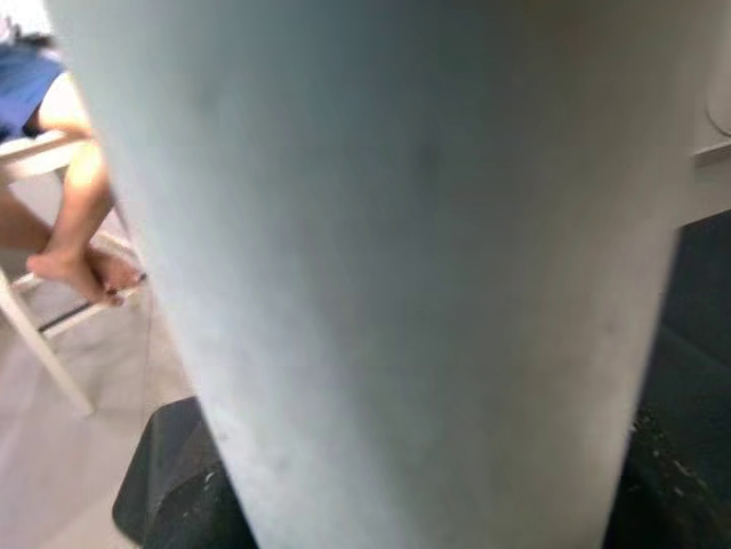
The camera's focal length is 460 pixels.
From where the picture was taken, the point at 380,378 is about 0.051 m away.
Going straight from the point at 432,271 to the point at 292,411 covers 0.024 m.
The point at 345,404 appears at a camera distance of 0.052 m.
